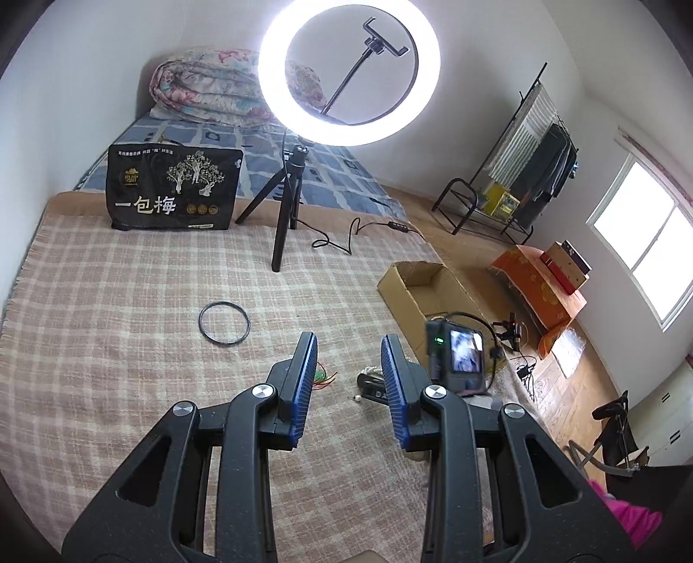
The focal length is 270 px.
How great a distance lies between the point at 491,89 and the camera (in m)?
1.569

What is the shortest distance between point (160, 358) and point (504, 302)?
1784 millimetres

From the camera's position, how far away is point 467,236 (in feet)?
6.837

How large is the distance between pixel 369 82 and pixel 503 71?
1.257 meters

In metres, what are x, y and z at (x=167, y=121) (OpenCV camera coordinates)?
(-0.681, -0.571, 0.714)

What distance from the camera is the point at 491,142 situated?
6.591 ft

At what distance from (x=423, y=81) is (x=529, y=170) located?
7.276 ft

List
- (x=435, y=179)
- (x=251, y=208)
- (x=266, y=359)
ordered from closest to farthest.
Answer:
(x=266, y=359)
(x=251, y=208)
(x=435, y=179)

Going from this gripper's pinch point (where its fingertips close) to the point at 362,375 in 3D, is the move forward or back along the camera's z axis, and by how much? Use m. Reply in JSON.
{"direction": "forward", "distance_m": 0.198}

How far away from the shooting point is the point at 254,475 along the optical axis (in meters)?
0.045

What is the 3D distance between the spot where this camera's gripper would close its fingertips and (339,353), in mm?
250

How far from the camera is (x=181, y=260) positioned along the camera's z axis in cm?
35.5

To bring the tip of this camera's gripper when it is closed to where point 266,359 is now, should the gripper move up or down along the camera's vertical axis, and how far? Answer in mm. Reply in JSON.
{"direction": "down", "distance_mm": 74}

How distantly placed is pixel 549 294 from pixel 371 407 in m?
1.639

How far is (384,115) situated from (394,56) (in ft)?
4.742

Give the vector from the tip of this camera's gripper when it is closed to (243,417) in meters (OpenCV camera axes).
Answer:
(-0.030, 0.007, -0.066)

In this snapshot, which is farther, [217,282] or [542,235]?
[542,235]

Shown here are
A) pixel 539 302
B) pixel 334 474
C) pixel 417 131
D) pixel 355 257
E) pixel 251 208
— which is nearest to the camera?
pixel 334 474

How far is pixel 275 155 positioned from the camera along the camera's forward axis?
0.831 meters

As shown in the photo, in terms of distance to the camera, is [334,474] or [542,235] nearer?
[334,474]

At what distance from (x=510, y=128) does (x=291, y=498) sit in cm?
226.1

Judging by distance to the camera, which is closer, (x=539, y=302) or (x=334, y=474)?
(x=334, y=474)

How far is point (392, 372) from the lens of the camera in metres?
0.093

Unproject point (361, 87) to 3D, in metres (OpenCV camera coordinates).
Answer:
(0.084, -1.161, 1.374)

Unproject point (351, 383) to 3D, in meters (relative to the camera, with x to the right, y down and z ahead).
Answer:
(0.005, 0.149, 0.339)

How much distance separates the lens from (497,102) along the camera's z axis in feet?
5.508

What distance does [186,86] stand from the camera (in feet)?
2.180
